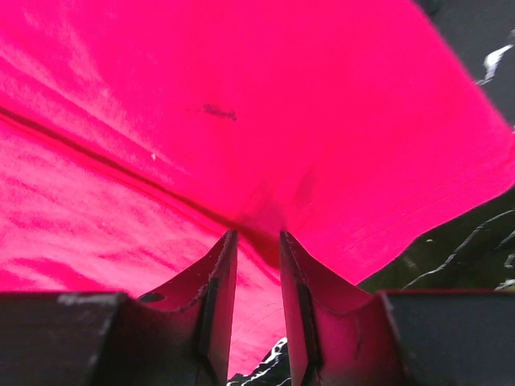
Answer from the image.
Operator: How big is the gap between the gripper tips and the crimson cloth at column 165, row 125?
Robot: roughly 65 mm
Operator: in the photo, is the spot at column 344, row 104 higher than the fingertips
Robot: yes
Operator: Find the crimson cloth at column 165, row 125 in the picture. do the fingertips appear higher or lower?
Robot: lower
